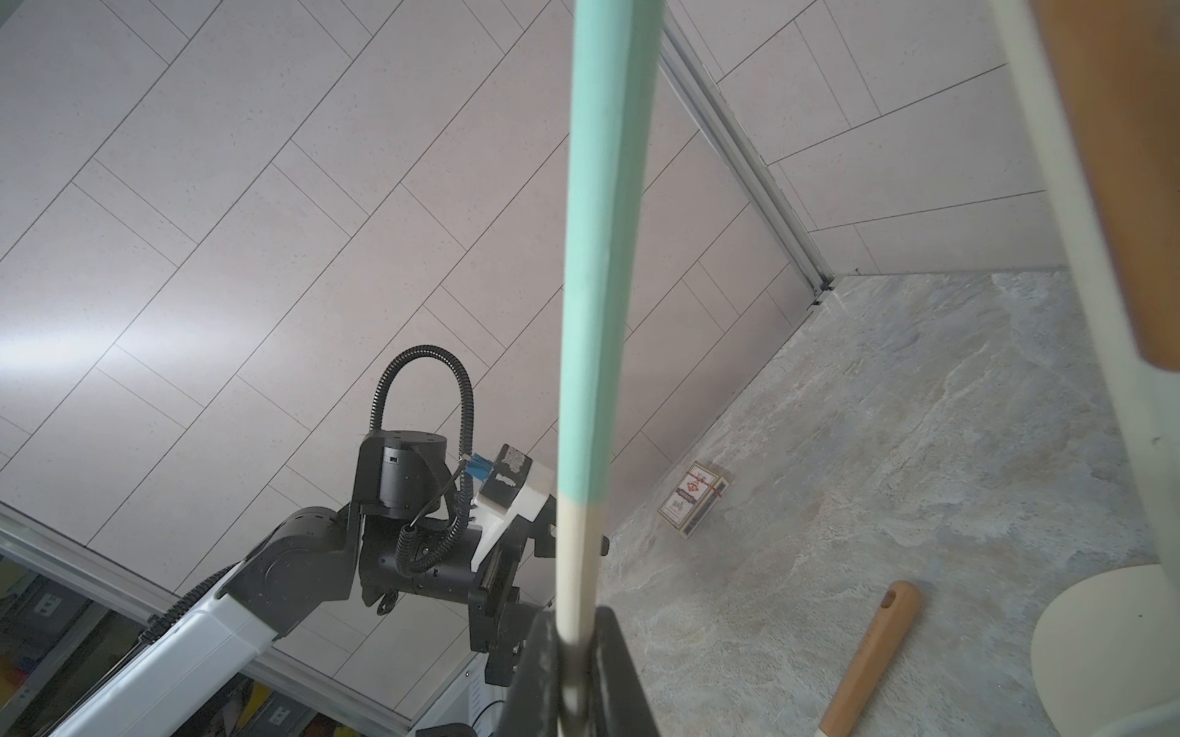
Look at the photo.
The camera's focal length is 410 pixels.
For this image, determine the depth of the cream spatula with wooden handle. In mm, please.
Around 320 mm.
